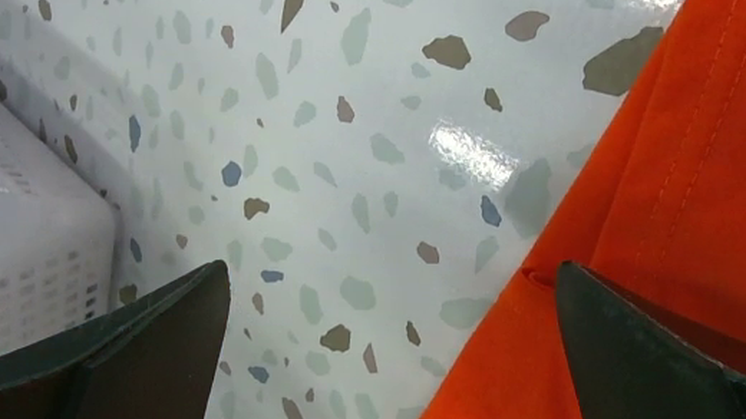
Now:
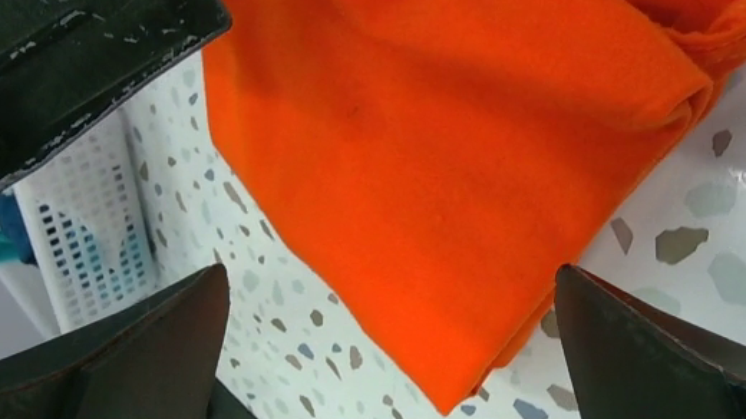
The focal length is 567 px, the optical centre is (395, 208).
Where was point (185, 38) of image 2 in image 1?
moved
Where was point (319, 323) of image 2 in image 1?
out of view
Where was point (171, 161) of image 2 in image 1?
hidden
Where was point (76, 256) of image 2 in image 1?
hidden
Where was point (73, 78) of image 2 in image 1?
out of view
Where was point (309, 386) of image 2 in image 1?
out of view
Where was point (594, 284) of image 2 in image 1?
on the gripper
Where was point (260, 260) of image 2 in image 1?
out of view
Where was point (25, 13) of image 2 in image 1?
out of view
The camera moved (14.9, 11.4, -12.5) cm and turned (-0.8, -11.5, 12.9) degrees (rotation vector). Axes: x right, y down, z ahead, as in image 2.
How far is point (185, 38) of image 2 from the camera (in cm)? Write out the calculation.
In image 1: it moved, so can't triangulate
Estimated depth: about 15.5 cm
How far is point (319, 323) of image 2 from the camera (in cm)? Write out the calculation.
In image 1: out of view, so can't triangulate
Estimated depth: about 38.5 cm
